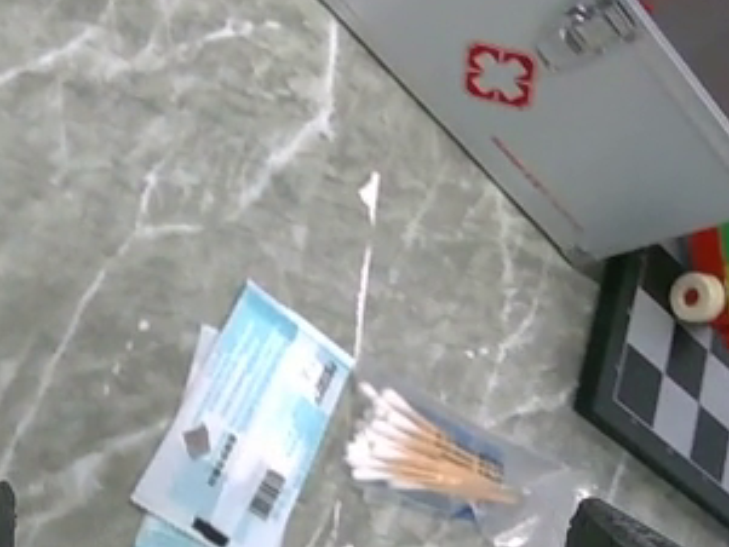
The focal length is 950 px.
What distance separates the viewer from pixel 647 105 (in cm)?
42.7

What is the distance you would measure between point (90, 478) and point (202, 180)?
5.04 inches

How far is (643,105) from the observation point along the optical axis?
1.402ft

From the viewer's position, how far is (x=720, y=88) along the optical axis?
1.672ft

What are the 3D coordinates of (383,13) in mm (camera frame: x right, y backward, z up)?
(8, -442, 115)

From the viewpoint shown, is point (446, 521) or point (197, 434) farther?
point (446, 521)

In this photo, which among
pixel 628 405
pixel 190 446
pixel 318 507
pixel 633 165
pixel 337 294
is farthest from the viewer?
pixel 628 405

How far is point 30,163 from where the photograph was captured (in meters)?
0.339

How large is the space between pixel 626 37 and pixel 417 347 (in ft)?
0.515

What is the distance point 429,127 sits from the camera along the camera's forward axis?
1.573 ft

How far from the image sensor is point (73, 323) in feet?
1.097

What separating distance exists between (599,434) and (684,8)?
0.783 feet

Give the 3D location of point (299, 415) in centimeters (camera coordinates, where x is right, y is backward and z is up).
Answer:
(-2.6, -37.8, -5.7)

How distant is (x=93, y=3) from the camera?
0.372 m

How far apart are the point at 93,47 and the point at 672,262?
345mm

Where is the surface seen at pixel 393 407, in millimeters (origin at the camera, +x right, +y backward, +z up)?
(13, -411, -59)

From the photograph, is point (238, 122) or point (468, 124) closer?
point (238, 122)

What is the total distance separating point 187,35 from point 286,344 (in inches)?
5.21

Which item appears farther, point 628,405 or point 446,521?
point 628,405

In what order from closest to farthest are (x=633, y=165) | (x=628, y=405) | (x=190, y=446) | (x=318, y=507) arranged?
1. (x=190, y=446)
2. (x=318, y=507)
3. (x=633, y=165)
4. (x=628, y=405)

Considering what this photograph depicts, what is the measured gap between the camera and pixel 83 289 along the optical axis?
0.340 m

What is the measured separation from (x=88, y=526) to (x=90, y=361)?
0.192 ft

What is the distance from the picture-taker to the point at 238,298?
14.99 inches
